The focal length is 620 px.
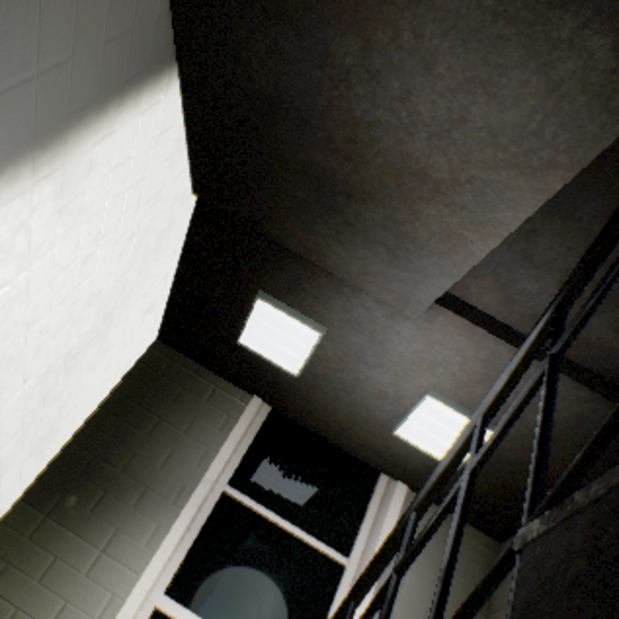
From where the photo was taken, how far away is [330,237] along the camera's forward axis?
3.28 meters

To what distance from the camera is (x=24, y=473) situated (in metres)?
3.48

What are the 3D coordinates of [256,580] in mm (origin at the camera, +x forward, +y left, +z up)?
(4027, 358, -1788)

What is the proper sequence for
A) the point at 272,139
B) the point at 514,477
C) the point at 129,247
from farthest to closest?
the point at 514,477 > the point at 129,247 > the point at 272,139

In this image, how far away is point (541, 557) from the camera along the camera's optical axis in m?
0.94

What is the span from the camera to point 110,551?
361cm

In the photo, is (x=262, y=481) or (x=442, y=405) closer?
(x=442, y=405)

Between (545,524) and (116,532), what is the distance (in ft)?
10.8

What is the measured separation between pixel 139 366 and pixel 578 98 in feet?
11.7

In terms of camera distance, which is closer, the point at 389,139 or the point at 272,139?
the point at 389,139

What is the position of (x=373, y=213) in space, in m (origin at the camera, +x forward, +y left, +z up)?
(2.86, -0.27, 0.42)

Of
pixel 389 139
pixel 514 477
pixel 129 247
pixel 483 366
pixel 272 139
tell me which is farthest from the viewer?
pixel 514 477

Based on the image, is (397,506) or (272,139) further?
(397,506)

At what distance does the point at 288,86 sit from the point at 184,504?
109 inches

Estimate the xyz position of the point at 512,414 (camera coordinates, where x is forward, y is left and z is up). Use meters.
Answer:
(1.54, -0.48, -0.26)

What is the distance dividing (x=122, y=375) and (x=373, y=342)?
6.00 ft

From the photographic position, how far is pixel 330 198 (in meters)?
2.93

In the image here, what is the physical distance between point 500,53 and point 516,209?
2.26 feet

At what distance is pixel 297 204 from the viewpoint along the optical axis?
3.14 meters

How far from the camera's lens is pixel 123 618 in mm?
3385

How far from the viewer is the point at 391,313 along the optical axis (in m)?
3.83

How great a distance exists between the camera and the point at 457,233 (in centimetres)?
266

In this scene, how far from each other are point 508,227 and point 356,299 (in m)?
1.51
